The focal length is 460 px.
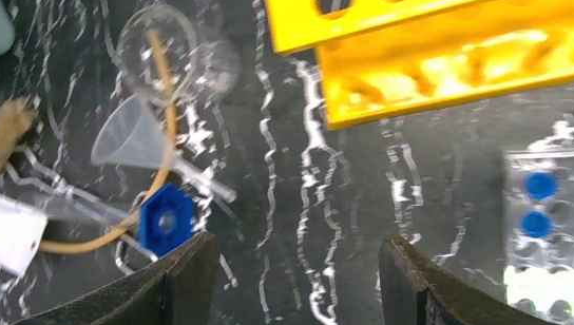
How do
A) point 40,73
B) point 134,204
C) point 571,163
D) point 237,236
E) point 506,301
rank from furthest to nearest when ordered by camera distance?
1. point 40,73
2. point 134,204
3. point 237,236
4. point 506,301
5. point 571,163

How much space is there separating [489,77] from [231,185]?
0.200 m

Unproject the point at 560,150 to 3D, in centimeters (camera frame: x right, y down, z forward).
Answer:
(17.1, -0.8, 27.4)

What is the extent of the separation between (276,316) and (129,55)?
243mm

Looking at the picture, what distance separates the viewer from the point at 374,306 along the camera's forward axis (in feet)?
1.059

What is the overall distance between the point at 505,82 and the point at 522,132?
1.36 inches

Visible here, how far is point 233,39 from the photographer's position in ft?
1.160

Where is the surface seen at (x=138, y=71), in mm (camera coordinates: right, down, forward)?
(-120, -74, 387)

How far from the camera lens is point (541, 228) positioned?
20.5 centimetres

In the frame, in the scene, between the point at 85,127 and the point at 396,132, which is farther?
the point at 85,127

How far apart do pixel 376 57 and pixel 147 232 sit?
20.3cm

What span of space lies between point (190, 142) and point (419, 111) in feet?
0.590

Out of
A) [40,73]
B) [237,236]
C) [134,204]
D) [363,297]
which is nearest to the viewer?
[363,297]

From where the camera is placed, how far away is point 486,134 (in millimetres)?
289

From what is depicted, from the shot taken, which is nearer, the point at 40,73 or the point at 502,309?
the point at 502,309

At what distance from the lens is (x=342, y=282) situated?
1.085ft

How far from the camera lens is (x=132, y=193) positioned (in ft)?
1.301

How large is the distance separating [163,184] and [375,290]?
191 millimetres

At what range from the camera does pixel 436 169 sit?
302mm

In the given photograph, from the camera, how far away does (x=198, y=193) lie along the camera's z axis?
1.221 feet

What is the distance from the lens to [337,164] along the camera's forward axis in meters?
0.328

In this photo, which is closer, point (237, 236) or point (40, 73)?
point (237, 236)

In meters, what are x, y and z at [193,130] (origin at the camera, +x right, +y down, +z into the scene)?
(-0.073, -0.025, 0.371)
